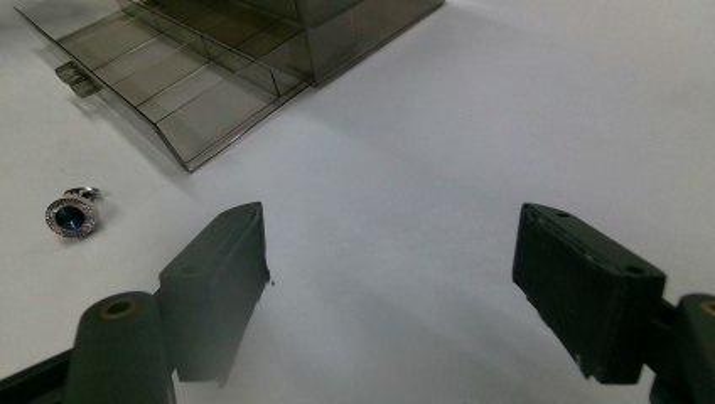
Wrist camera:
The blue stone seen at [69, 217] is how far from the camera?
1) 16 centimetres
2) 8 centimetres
1)
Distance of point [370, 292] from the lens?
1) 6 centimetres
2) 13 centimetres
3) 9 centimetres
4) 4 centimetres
2)
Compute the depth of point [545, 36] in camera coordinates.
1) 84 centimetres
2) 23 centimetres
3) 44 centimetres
2)
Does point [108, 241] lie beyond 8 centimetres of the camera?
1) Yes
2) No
1)
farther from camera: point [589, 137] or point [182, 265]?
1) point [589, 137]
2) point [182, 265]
1)
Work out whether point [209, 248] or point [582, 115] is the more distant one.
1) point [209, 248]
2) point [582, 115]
2)
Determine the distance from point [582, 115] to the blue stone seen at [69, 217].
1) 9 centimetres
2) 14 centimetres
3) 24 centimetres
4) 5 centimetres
3)
